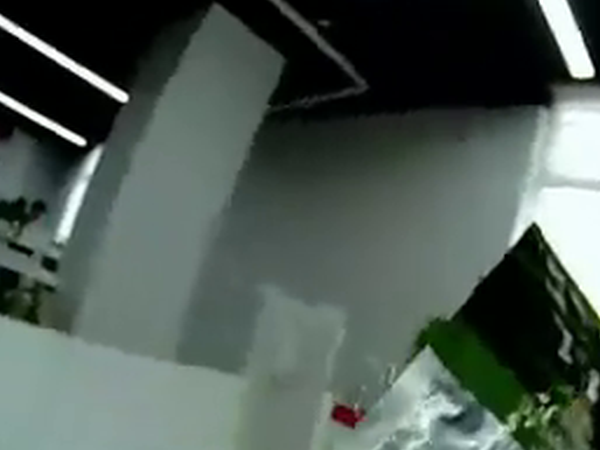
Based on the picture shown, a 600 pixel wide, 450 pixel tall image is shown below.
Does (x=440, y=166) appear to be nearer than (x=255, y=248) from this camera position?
Yes

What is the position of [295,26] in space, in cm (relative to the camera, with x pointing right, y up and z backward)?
(-9.3, 130.2, -312.4)

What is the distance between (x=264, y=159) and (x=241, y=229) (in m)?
0.606

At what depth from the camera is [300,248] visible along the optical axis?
3.340 m

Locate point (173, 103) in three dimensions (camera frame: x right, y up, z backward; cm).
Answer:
(-76.9, 69.3, -279.2)

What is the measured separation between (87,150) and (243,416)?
17.691 feet

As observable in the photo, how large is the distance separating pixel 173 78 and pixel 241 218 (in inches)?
55.36

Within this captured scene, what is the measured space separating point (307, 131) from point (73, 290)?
2.108 metres

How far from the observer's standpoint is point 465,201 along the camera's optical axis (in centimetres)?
265.3

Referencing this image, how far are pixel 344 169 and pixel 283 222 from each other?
581mm

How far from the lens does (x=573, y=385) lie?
14.9 centimetres

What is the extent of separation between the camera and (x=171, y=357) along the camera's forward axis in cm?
287.6

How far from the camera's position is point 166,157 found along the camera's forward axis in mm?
2794

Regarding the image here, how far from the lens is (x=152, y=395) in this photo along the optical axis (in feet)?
2.330

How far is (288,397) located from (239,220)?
368.5cm

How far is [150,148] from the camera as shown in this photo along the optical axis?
8.933 ft

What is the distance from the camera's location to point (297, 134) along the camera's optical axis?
152.95 inches

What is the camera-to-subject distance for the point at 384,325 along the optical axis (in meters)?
2.685

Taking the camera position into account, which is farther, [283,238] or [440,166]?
[283,238]

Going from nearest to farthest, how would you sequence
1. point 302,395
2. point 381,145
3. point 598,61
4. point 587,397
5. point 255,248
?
point 587,397
point 302,395
point 598,61
point 381,145
point 255,248

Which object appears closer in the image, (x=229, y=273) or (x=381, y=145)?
(x=381, y=145)

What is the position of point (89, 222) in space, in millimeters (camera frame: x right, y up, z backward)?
(-1263, 25, -2749)

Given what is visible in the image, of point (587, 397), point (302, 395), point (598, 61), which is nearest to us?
point (587, 397)
